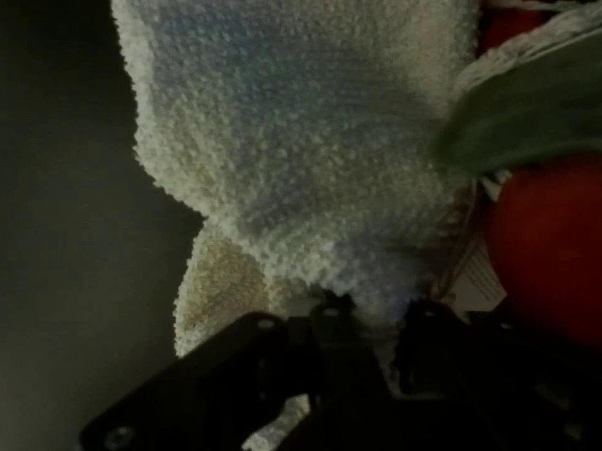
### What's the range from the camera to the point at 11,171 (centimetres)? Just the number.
22.8

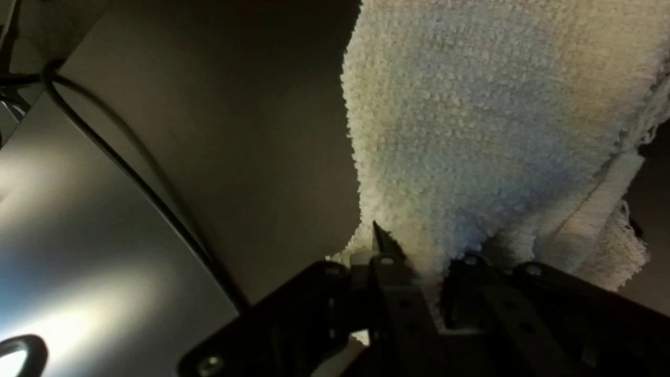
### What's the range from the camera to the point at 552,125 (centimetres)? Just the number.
13.3

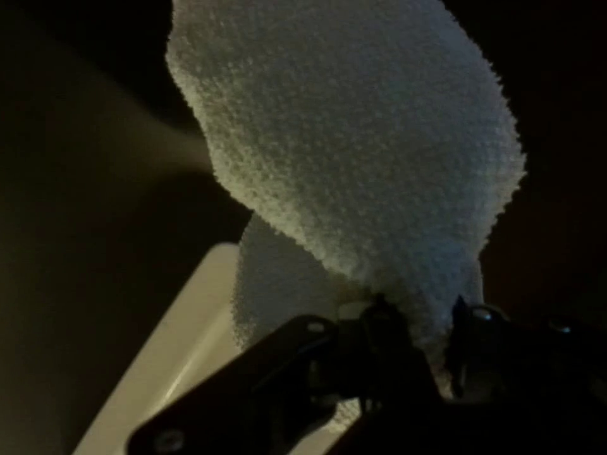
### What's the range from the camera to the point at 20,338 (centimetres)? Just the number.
38.3

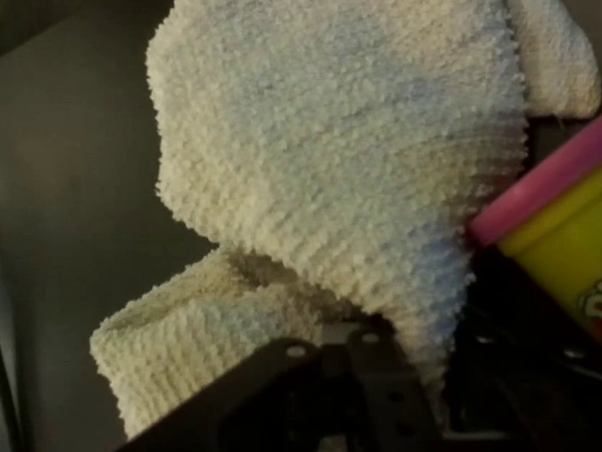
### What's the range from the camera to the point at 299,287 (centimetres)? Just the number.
14.8

